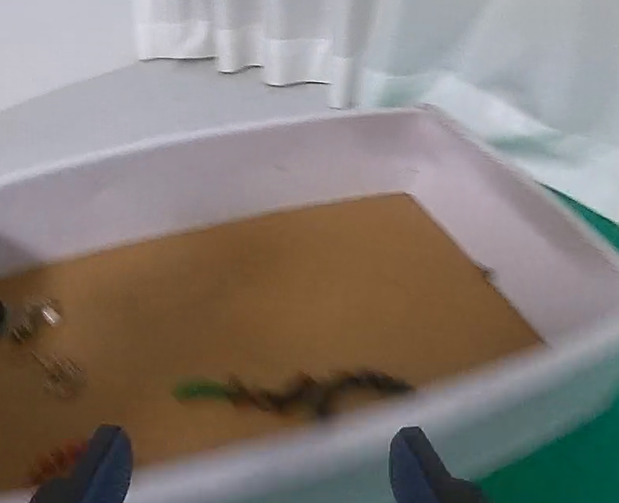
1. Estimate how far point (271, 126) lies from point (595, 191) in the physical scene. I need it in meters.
About 0.403 m.
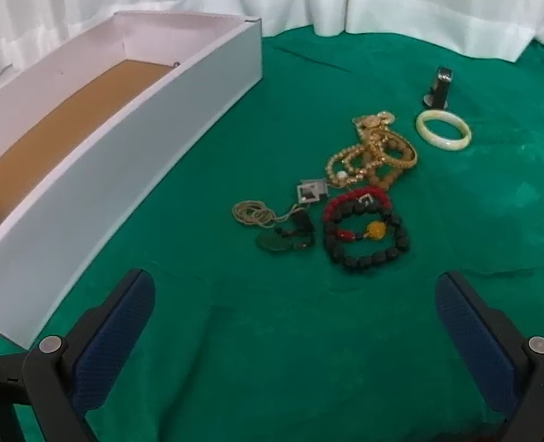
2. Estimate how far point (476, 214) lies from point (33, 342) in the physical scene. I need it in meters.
About 0.459 m.
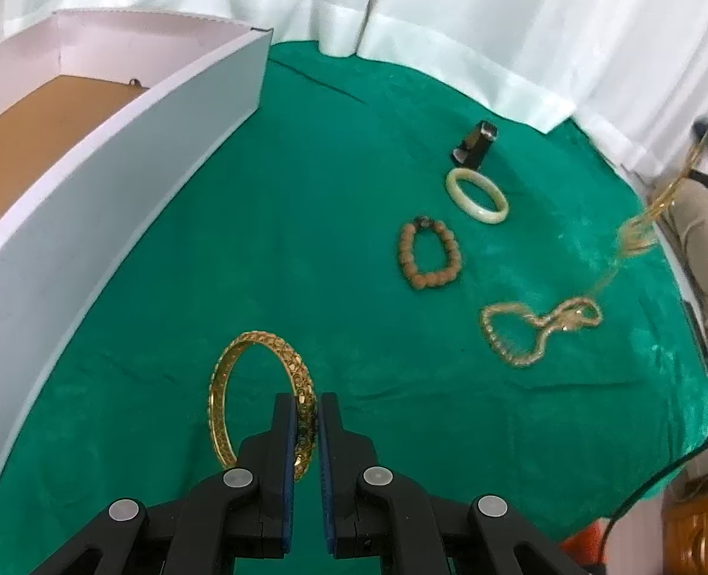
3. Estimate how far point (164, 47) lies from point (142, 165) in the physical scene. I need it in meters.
About 0.225 m.
